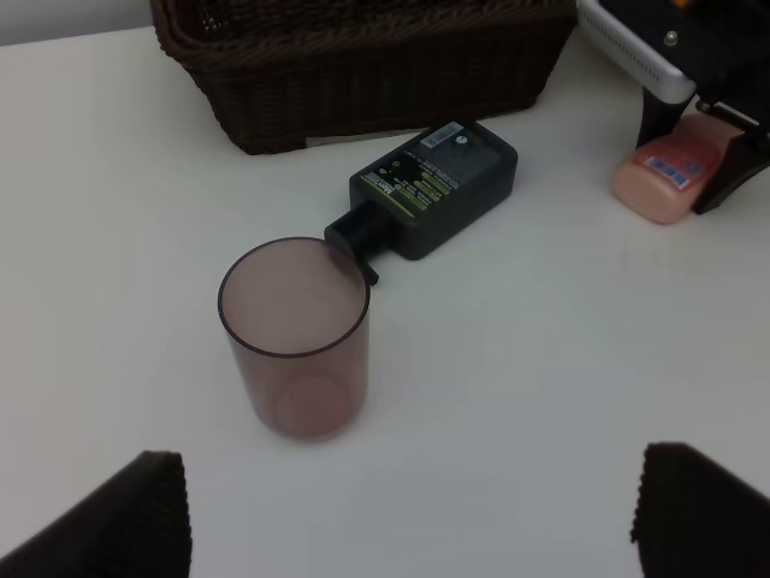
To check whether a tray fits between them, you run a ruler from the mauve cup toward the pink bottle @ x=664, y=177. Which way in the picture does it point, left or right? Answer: right
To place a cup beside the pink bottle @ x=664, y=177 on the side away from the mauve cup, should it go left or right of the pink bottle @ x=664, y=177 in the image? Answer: right
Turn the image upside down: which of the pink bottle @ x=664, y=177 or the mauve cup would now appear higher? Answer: the mauve cup
